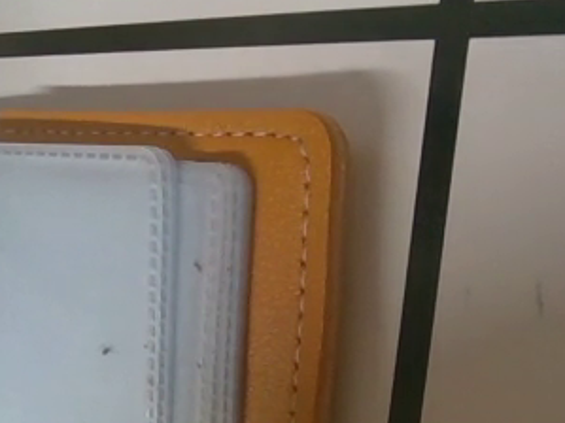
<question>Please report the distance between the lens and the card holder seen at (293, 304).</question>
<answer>I'd say 0.086 m.</answer>
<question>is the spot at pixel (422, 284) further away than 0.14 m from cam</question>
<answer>no</answer>
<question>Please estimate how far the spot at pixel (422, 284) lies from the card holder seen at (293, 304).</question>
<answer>0.015 m or so.</answer>
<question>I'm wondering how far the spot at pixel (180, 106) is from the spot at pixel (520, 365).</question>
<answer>Somewhere around 0.057 m.</answer>
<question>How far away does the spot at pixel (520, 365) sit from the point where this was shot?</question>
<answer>It's about 0.080 m away.</answer>
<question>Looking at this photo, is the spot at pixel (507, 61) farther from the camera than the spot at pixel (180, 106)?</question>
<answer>no</answer>
